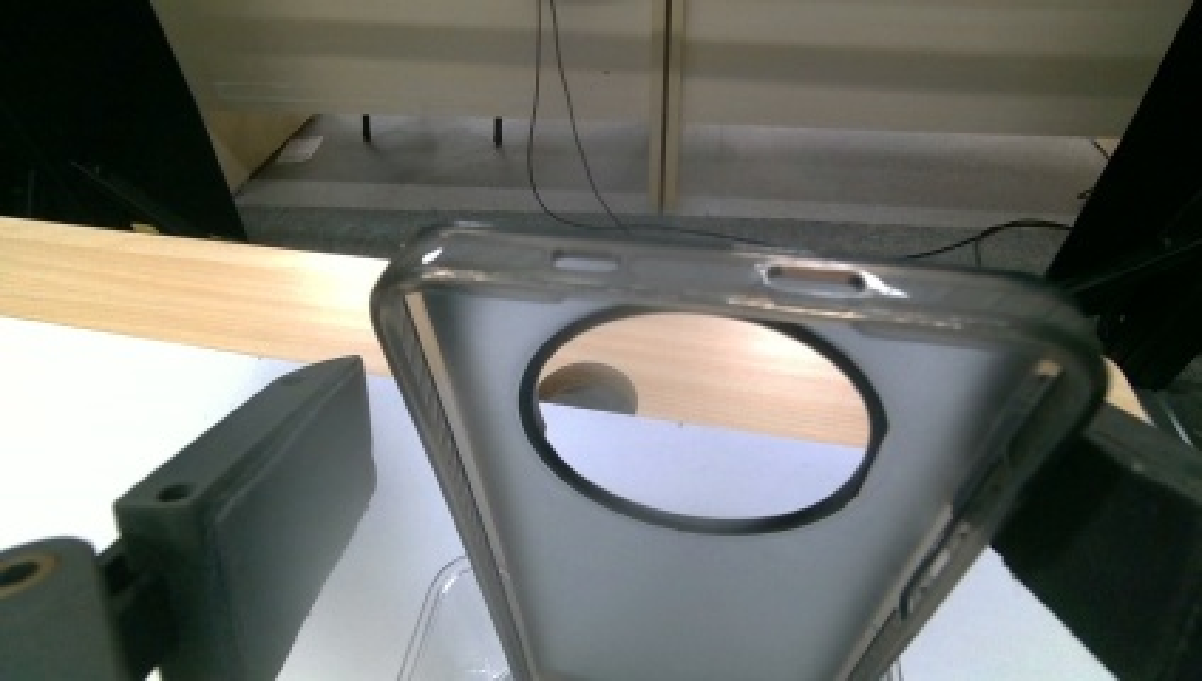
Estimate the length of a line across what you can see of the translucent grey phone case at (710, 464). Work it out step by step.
True size ~ 7.5 cm
Edge pixels: (429, 448), (1021, 482)
Size in pixels = sqrt((1021 - 429)**2 + (482 - 448)**2) = 593 px
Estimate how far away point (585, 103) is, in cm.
133.0
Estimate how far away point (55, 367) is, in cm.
28.9
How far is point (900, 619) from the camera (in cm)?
10.8
